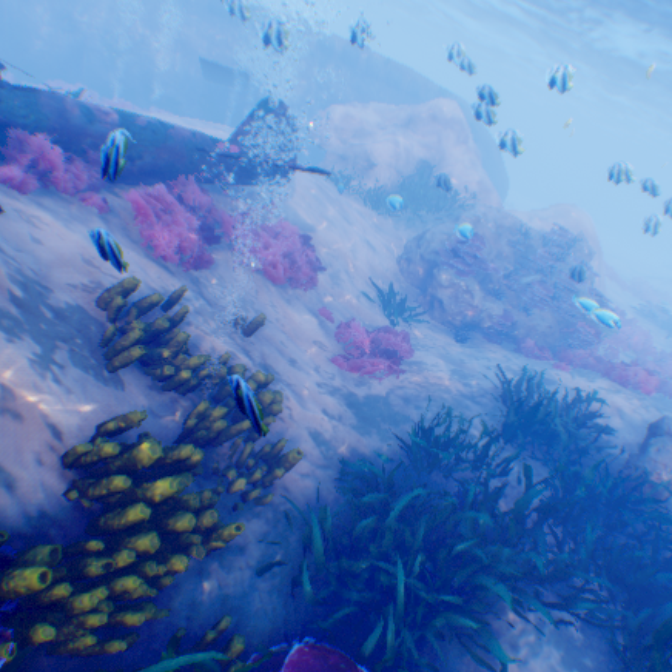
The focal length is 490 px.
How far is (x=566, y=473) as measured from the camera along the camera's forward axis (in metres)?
8.22

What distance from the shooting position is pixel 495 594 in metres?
6.61

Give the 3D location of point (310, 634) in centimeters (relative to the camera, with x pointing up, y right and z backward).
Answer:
(-339, -26, -558)

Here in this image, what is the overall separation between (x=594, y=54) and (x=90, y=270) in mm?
38782

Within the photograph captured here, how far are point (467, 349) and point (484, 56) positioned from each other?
56733 millimetres

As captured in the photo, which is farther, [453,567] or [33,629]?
[453,567]

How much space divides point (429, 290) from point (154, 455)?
1205cm

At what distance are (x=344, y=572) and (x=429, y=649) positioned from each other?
139cm

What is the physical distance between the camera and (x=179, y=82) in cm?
2387

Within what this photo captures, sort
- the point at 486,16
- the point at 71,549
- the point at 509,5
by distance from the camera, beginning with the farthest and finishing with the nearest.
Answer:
the point at 486,16 > the point at 509,5 > the point at 71,549

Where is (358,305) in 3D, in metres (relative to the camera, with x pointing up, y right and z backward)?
(0.82, 0.69, -13.82)

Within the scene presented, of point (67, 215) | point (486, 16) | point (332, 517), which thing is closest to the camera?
point (332, 517)

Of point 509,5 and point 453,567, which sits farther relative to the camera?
point 509,5

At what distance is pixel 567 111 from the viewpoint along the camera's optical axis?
243 feet

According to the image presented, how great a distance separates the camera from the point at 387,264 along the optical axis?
16.5 metres

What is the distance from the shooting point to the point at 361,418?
30.6 feet

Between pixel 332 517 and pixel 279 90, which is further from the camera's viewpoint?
pixel 279 90

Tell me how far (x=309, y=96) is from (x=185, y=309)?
71.3ft

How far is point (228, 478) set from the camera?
6380 mm

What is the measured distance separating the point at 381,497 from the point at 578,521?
381 centimetres

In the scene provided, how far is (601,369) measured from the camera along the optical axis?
531 inches

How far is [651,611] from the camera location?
659cm

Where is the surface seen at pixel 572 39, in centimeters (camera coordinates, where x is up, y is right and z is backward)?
(1985, 1596, -3197)
